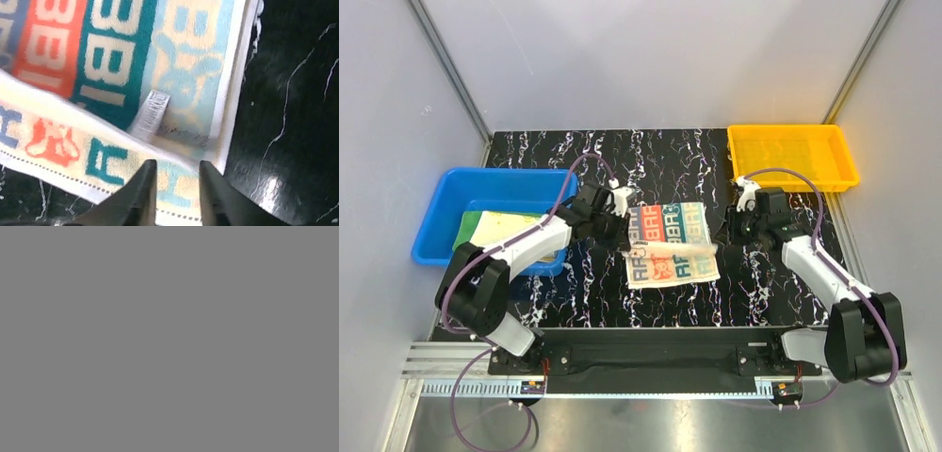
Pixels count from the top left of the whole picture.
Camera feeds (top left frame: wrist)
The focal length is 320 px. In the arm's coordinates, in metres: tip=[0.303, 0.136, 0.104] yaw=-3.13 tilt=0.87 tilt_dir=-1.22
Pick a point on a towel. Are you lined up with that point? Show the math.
Towel: at (105, 23)
Going straight down, the gripper lands at: (226, 144)
Error right in the picture ≈ -0.094 m
Error up in the picture ≈ 0.093 m
Picture right, in the arm's axes = (cos(yaw), sin(yaw)) = (cos(-3.13), sin(-3.13)) = (-1.000, -0.012)
Picture up, in the arm's axes = (-sin(yaw), cos(yaw)) = (0.012, -1.000)
Move = error right · picture right + error up · picture up = -0.094 · (-1.000, -0.012) + 0.093 · (0.012, -1.000) = (0.095, -0.092) m
Goal = tip + move = (0.303, 0.136) + (0.095, -0.092) = (0.398, 0.044) m
Length of the move = √(0.095² + (-0.092)²) = 0.132 m
Lined up (within 0.02 m)? 0.132 ≥ 0.02, so no
